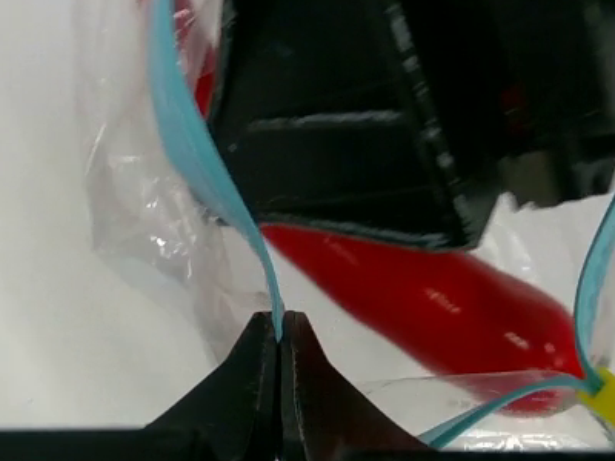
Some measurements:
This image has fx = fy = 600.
[INFO] farthest of point 425,311 and point 560,289: Point 560,289
[INFO] point 454,218 distance to camera: 3.9 inches
[INFO] point 283,418 z distance from camera: 3.3 inches
[INFO] Euclidean point 355,198–point 425,311: 1.6 inches
[INFO] point 541,346 to point 454,218 dist: 2.4 inches
[INFO] point 541,346 depth estimate: 5.6 inches
